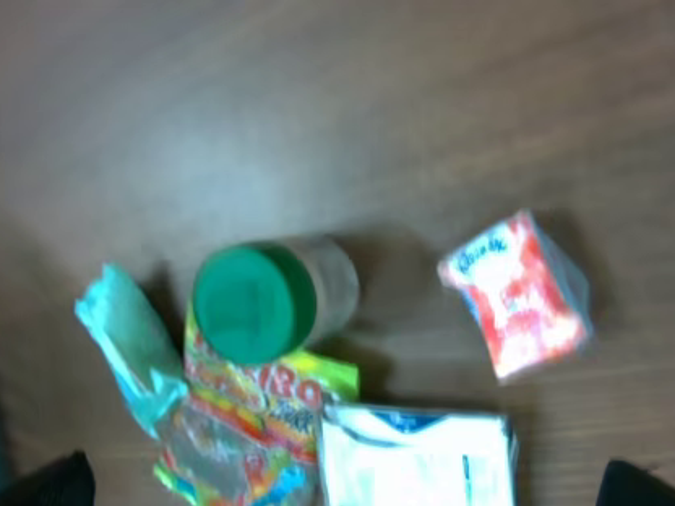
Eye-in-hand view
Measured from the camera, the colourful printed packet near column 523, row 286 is 10 in away.
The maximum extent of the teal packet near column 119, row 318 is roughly 4 in.
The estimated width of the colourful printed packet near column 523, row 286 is 2 in.
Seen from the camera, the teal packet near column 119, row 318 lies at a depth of 15 in.
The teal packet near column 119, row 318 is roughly 2 in across.
